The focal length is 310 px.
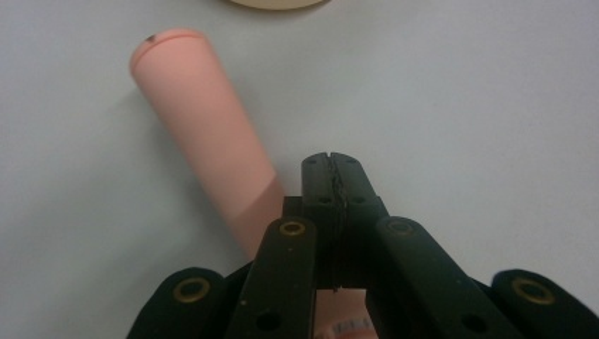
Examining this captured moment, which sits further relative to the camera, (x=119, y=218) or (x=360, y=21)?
(x=360, y=21)

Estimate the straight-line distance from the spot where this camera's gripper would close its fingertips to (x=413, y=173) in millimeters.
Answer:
46

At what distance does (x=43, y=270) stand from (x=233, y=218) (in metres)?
0.080

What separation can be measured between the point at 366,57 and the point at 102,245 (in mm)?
140

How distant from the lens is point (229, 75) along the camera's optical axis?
5.51 inches

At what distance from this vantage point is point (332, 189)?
0.086 m

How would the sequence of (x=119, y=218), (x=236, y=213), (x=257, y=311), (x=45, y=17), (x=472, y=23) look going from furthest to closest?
(x=472, y=23) > (x=45, y=17) > (x=119, y=218) > (x=236, y=213) > (x=257, y=311)

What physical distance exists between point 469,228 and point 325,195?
8.3cm

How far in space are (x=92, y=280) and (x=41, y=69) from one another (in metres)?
0.094

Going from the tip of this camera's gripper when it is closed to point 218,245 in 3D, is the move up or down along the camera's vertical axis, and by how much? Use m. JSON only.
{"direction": "down", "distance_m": 0.022}

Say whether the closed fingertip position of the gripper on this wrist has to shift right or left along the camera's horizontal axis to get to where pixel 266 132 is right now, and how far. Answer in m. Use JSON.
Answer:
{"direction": "left", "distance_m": 0.024}

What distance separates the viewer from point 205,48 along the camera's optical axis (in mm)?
93

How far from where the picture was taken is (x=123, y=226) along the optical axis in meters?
0.118

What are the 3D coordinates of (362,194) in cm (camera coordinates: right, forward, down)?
(1.7, 8.5, 0.7)

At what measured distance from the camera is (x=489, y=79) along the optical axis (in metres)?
0.152

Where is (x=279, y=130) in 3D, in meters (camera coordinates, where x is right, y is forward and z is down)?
(-0.009, 0.135, -0.017)

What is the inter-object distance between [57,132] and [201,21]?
7.9cm

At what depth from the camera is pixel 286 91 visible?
14.0 centimetres

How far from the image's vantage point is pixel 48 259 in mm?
113

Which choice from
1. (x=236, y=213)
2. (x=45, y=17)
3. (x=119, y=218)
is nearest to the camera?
(x=236, y=213)

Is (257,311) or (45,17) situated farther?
(45,17)

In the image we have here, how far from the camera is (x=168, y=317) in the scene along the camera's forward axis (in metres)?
0.052

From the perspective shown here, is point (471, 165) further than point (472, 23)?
No

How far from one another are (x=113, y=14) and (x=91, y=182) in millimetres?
81

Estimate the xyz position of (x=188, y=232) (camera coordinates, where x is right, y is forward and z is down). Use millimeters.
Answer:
(-43, 120, 24)

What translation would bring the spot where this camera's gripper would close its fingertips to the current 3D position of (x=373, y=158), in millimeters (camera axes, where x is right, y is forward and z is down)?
(23, 21, -12)

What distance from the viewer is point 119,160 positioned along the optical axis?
0.125 metres
